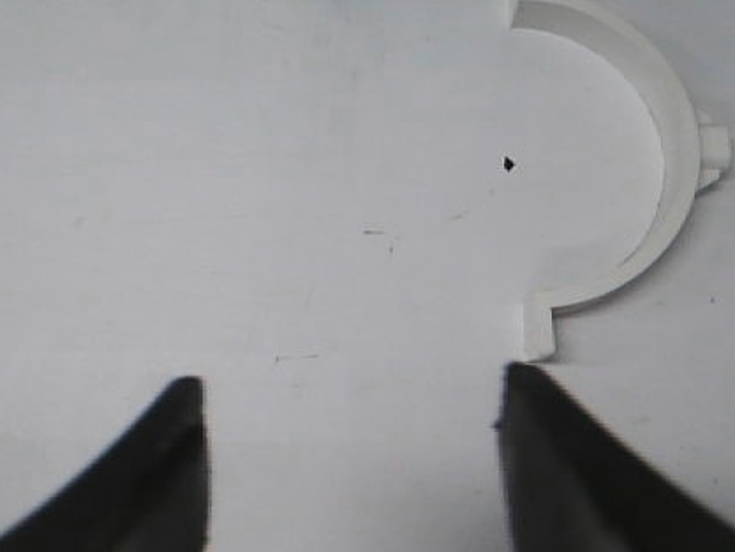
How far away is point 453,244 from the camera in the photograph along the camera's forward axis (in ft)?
1.041

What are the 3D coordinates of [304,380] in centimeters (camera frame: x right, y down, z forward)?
(-2.2, 3.6, 30.6)

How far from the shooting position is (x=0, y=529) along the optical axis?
29.5 centimetres

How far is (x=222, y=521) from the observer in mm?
296

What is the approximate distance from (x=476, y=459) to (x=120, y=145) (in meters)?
0.173

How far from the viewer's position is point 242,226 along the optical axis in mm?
319

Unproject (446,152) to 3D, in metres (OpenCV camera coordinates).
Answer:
(0.030, -0.047, 0.325)

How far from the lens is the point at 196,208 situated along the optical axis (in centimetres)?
32.0

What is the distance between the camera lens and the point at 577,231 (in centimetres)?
31.8

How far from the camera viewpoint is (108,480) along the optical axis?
87 mm

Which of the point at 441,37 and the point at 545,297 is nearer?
the point at 545,297

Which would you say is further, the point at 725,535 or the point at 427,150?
the point at 427,150

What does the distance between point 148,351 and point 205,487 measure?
206 millimetres

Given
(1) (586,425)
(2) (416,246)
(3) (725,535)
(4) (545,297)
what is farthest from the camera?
(2) (416,246)

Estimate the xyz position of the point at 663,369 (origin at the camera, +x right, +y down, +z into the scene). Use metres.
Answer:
(0.102, 0.032, 0.307)

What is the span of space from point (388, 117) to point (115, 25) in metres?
0.115

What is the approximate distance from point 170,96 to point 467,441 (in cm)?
16.9

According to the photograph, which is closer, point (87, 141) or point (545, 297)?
point (545, 297)

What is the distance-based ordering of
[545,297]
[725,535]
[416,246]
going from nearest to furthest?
[725,535], [545,297], [416,246]

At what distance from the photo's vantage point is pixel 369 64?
1.095ft

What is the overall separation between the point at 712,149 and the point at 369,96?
0.413 feet

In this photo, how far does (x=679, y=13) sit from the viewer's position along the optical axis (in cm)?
33.8

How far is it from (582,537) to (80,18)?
0.313 metres
